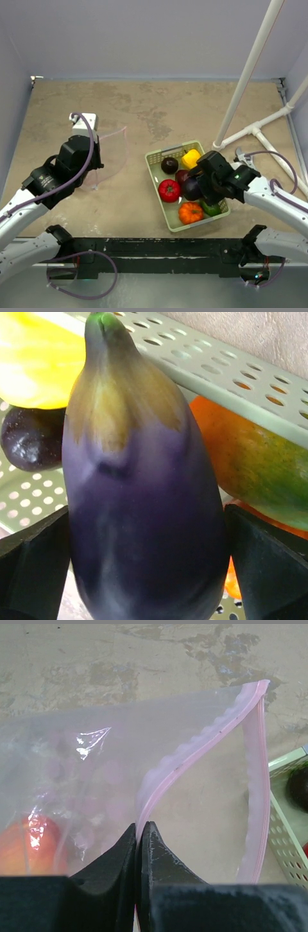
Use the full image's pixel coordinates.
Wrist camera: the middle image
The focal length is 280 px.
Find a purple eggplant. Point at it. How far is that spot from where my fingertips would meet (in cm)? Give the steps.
Where the fingertips would meet: pixel (150, 519), depth ≈ 14.8 cm
Purple eggplant: pixel (143, 504), depth ≈ 9.3 cm
Forward = object depth - fingertip depth = 9.3 - 14.8 = -5.5 cm
Right of the fingertips ≈ -0.2 cm
Down from the fingertips ≈ -1.4 cm
Distance = sqrt(forward^2 + right^2 + down^2) = sqrt((-5.5)^2 + (-0.2)^2 + (-1.4)^2) = 5.7 cm
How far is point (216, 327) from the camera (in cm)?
15.7
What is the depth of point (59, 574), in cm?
12.2
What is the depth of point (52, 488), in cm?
29.1
